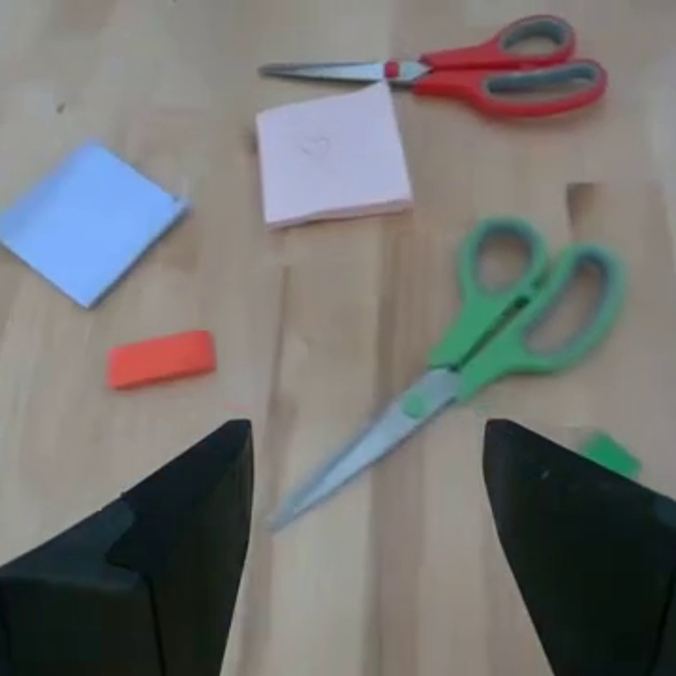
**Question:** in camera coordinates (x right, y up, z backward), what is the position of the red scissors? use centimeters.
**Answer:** (11.2, 14.3, -33.4)

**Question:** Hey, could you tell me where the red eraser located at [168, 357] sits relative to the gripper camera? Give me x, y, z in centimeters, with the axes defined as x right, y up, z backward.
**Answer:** (-6.9, -0.7, -28.3)

